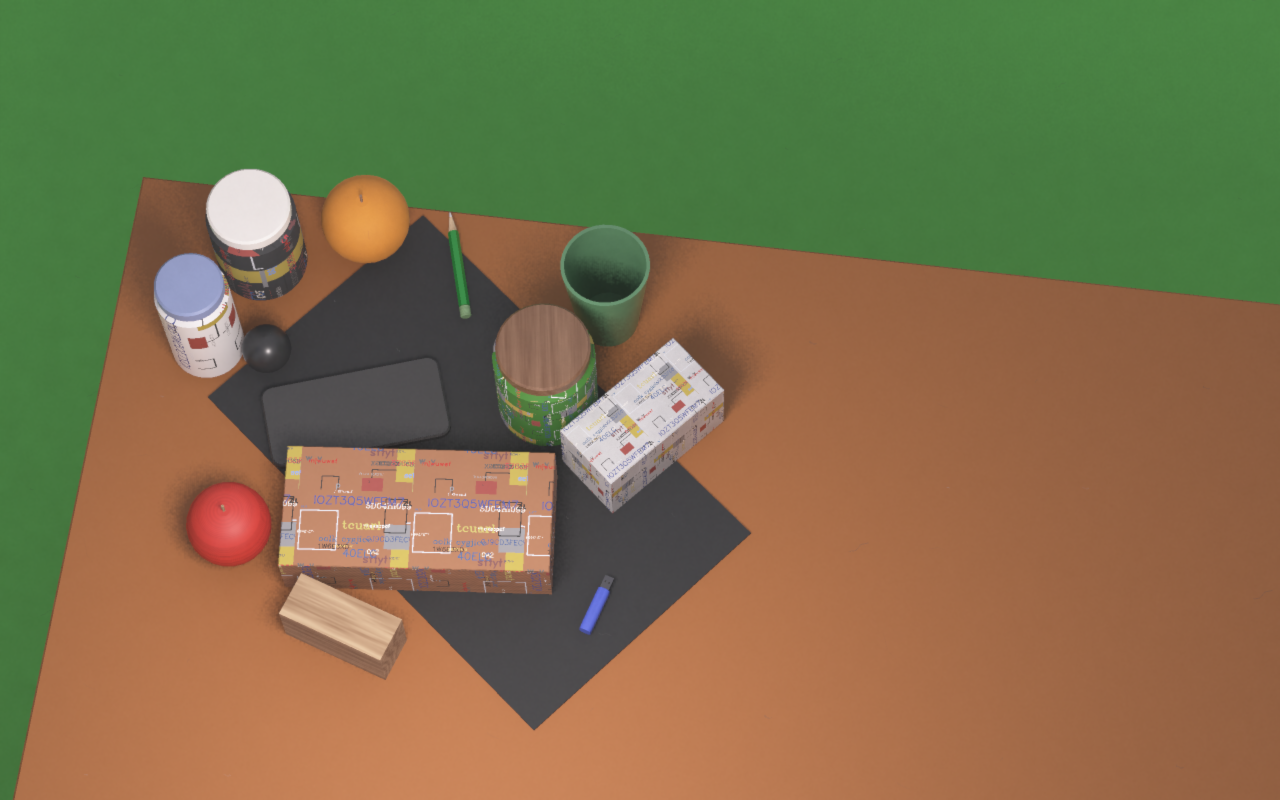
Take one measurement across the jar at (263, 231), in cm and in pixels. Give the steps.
True size ≈ 7.6 cm
Edges: (213, 247), (298, 221)
Size in pixels = sqrt((298 - 213)^2 + (247 - 221)^2) = 89 px
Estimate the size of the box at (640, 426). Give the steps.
True size ≈ 14.0 cm
Edges: (579, 477), (706, 372)
Size in pixels = sqrt((706 - 579)^2 + (477 - 372)^2) = 165 px
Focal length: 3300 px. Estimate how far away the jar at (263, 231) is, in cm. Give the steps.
Depth = focal length * true size / size in pixels = 3300 * 7.6 / 89 = 281.8 cm
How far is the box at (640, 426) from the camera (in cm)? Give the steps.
Depth = focal length * true size / size in pixels = 3300 * 14.0 / 165 = 280.0 cm
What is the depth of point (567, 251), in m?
2.799
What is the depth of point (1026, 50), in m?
3.692
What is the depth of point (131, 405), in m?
2.870
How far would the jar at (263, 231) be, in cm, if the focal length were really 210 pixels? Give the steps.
Depth = focal length * true size / size in pixels = 210 * 7.6 / 89 = 17.9 cm
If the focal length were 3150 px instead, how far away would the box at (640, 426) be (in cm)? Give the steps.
Depth = focal length * true size / size in pixels = 3150 * 14.0 / 165 = 267.3 cm
